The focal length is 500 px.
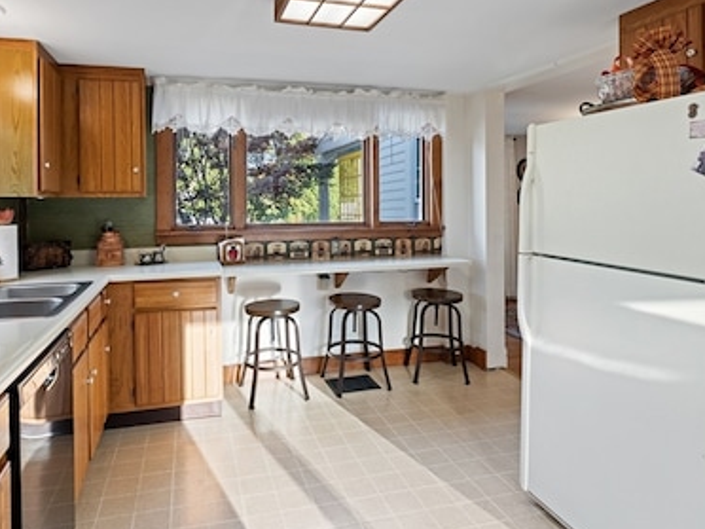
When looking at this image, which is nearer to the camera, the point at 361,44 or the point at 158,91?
the point at 361,44

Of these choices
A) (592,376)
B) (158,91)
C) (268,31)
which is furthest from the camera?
(158,91)

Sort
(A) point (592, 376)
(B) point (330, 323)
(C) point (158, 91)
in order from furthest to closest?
1. (B) point (330, 323)
2. (C) point (158, 91)
3. (A) point (592, 376)

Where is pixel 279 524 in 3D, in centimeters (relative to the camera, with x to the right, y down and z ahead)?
(-32, 109, 224)

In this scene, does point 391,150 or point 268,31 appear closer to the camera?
point 268,31

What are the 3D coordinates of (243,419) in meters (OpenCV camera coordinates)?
(-0.69, 0.95, 3.20)

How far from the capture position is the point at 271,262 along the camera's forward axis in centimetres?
375

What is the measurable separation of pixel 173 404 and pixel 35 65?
6.93 ft

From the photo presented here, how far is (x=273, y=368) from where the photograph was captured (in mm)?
3736

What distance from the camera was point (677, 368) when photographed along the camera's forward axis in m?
1.71

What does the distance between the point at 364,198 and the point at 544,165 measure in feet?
6.96

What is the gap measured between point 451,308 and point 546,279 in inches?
81.1

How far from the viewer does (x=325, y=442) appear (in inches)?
116

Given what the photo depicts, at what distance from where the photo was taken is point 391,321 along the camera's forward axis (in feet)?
14.0

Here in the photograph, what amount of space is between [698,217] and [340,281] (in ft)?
8.59

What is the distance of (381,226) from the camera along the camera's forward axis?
4.20m

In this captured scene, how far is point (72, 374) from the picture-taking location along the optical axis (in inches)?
77.8

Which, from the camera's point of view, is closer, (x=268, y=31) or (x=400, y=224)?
(x=268, y=31)

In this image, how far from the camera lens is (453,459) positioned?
9.19ft

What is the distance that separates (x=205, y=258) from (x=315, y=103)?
56.4 inches

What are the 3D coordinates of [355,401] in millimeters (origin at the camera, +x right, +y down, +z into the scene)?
(3, 911, 3543)

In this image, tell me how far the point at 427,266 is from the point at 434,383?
0.88 meters

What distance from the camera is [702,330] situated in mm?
1624
